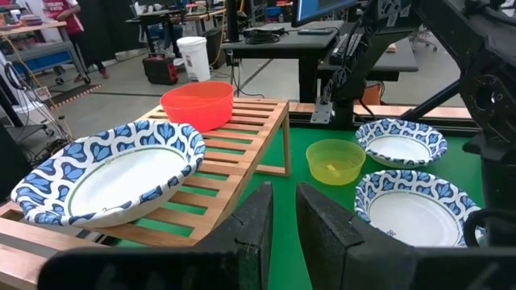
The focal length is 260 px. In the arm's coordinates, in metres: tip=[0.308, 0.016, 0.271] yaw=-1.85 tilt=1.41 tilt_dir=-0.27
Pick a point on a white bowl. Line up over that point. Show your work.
White bowl: pixel (117, 172)
Where the gripper would land: below the picture
Gap right in the picture ≈ -0.187 m
Gap up in the picture ≈ 0.170 m
Picture right, in the arm's axes = (cos(yaw), sin(yaw)) = (cos(-1.85), sin(-1.85)) = (-0.276, -0.961)
Picture up, in the arm's axes = (-sin(yaw), cos(yaw)) = (0.961, -0.276)
Move = gap right × picture right + gap up × picture up = -0.187 × (-0.276, -0.961) + 0.170 × (0.961, -0.276) = (0.215, 0.133) m
New position = tip + move = (0.308, 0.016) + (0.215, 0.133) = (0.523, 0.149) m
Distance to move = √(0.215² + 0.133²) = 0.253 m
Already lined up (within 0.02 m)? 0.253 ≥ 0.02, so no
